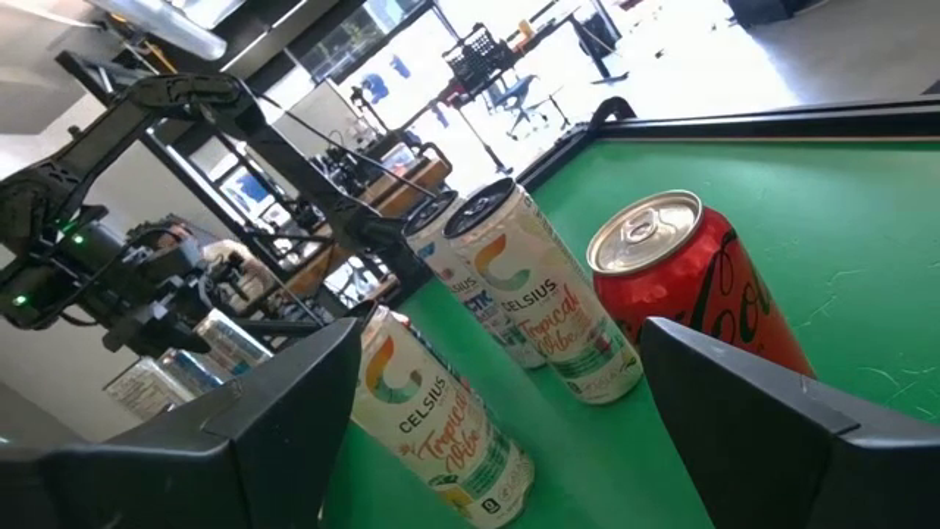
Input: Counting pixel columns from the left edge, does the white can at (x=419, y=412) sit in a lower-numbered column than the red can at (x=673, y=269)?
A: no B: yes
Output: B
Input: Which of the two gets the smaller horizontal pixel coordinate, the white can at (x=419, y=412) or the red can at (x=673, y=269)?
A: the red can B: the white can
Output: B
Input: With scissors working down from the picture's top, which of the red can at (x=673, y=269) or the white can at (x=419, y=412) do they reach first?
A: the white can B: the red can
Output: B
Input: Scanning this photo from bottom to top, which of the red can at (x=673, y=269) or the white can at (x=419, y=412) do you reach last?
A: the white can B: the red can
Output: B
